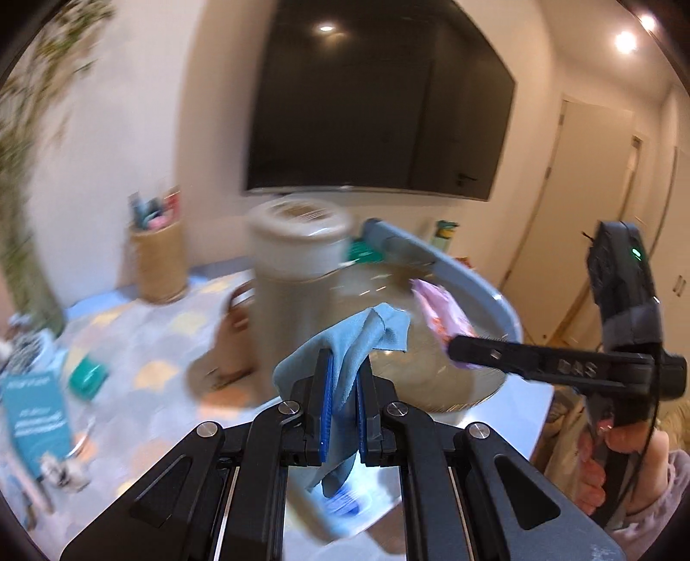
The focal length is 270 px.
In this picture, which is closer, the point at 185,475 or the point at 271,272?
the point at 185,475

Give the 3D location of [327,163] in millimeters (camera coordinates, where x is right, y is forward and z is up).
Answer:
(-23, 395, 203)

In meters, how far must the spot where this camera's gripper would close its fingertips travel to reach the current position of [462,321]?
0.100

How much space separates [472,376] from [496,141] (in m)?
0.873

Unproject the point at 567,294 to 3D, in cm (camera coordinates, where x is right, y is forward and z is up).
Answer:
(188.0, 161.9, -4.6)

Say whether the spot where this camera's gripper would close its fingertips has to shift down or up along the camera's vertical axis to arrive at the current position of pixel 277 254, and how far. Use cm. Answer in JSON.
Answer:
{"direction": "up", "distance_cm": 5.6}

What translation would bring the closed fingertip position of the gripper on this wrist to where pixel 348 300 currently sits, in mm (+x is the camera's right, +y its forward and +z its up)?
(10, 290, 17)

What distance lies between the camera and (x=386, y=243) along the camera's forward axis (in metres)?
0.563

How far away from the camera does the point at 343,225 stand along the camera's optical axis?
0.167m

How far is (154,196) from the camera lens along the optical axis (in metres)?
0.325

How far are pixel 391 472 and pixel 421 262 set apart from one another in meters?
0.421

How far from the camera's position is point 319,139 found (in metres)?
0.359

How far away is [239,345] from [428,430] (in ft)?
0.760

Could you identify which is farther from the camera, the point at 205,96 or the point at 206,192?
the point at 206,192

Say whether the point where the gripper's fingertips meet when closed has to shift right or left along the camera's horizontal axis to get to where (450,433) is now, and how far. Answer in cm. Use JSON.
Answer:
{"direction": "right", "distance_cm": 3.5}

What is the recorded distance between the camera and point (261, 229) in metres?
0.153

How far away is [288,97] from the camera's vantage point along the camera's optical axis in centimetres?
28.7

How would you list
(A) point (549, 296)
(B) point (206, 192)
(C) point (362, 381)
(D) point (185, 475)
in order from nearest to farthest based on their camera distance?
(D) point (185, 475) → (C) point (362, 381) → (B) point (206, 192) → (A) point (549, 296)

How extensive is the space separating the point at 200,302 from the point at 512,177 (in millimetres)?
1611

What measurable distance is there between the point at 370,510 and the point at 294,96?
18.09 inches

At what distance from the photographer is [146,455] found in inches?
6.51

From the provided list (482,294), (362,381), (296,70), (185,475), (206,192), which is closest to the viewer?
(185,475)

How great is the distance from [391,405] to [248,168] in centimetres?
34.3

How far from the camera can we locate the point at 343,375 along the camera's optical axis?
106mm

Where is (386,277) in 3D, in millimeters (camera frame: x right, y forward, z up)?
(79, 463, 21)

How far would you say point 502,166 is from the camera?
41.18 inches

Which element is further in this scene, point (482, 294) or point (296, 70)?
point (482, 294)
